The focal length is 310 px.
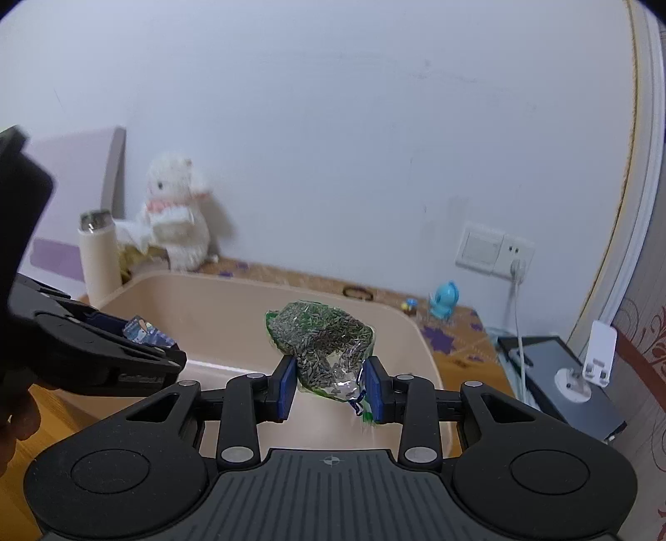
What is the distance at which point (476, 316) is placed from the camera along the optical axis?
58.7 centimetres

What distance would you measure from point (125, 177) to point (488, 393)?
2.621 ft

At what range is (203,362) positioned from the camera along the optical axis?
1.133ft

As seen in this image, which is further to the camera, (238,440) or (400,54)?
(400,54)

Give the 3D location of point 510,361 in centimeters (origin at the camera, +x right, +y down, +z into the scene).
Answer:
(35.7, 13.7, 53.4)

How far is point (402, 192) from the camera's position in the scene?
21.51 inches

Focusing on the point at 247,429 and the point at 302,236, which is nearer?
the point at 247,429

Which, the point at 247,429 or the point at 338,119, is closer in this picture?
the point at 247,429

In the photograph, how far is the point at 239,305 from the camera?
0.319 metres

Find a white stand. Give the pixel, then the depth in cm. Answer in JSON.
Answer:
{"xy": [570, 387], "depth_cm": 44.7}

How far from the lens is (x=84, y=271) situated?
1.190 ft

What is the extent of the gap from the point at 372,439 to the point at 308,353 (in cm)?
20.0

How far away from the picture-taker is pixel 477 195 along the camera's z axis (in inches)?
20.70

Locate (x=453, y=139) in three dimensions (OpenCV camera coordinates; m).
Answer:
(0.224, -0.279, 0.487)

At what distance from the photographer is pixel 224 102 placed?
501mm

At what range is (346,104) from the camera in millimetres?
486

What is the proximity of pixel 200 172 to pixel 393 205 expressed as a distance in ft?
1.187

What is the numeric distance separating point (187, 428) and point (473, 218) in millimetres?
598
